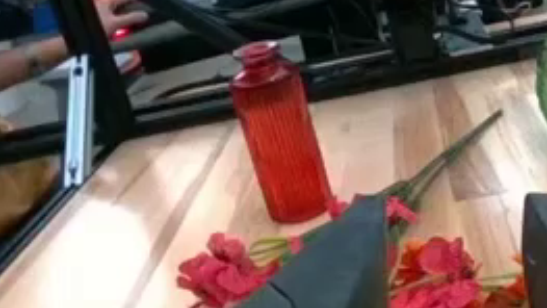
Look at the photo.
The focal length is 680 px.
Guess how far the surface at (13, 223) is from the lens. Use cm.

139.8

Which is the far one, the surface at (3, 234) or the surface at (350, 55)?

surface at (3, 234)

Which object lies further away from the lens, the surface at (21, 290) or the surface at (80, 132)?

surface at (80, 132)

Tell me the distance between the camera and the surface at (181, 202). Use cm.

61.6

the depth at the surface at (431, 150), in cm?

56.6

